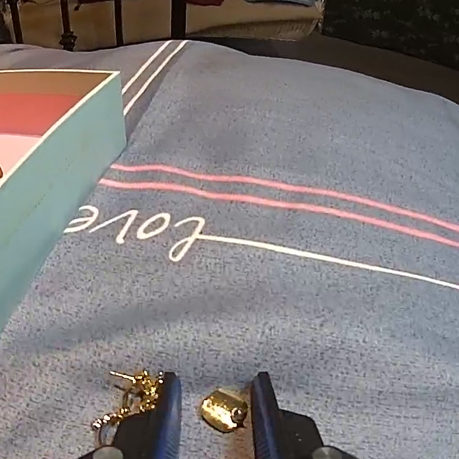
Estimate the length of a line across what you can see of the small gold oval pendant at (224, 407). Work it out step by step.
True size ~ 1.5 cm
Opposite edges: (217, 430), (231, 386)
Size in pixels = sqrt((231 - 217)**2 + (430 - 386)**2) = 46 px
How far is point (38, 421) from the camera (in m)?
0.11
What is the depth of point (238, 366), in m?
0.12
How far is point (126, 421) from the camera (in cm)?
9.1
